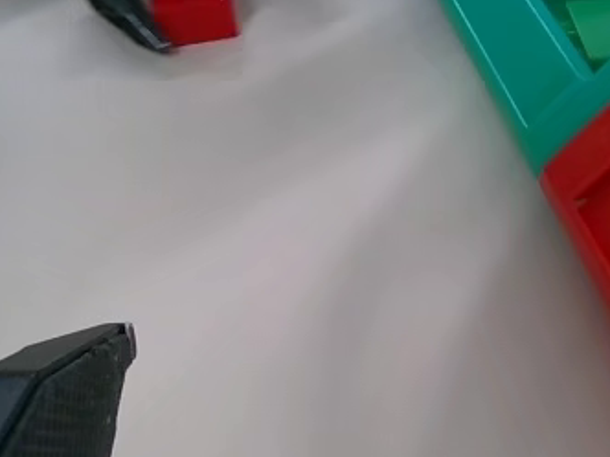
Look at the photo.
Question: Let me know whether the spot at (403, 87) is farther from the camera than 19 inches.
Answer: nope

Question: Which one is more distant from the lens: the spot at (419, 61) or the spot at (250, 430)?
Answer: the spot at (419, 61)

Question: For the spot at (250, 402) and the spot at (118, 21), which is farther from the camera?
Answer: the spot at (118, 21)

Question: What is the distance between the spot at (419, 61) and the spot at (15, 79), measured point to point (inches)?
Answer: 6 inches

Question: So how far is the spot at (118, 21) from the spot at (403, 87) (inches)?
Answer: 5 inches

